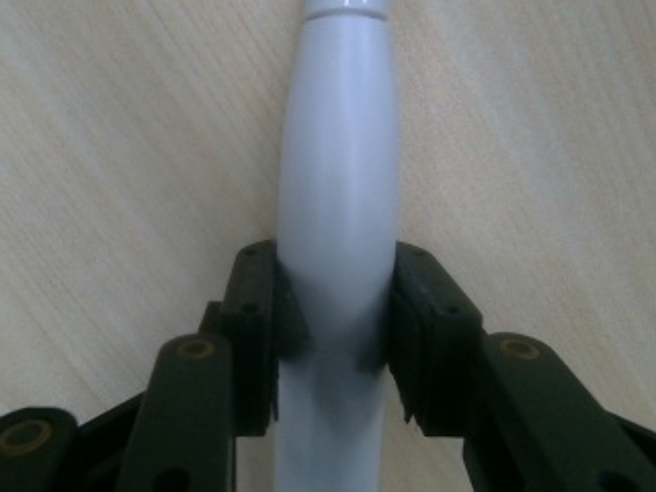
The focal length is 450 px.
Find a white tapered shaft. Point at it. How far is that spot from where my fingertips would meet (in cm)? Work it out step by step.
Where the fingertips would meet: pixel (323, 271), depth ≈ 11.2 cm
White tapered shaft: pixel (339, 167), depth ≈ 8.0 cm
Forward = object depth − fingertip depth = 8.0 − 11.2 = -3.2 cm
Right of the fingertips ≈ 0.0 cm
Down from the fingertips ≈ -2.1 cm
Distance = √(forward² + right² + down²) = √((-3.2)² + 0.0² + (-2.1)²) = 3.8 cm
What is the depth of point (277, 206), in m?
0.103
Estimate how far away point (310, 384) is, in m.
0.087
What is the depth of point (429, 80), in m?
0.103
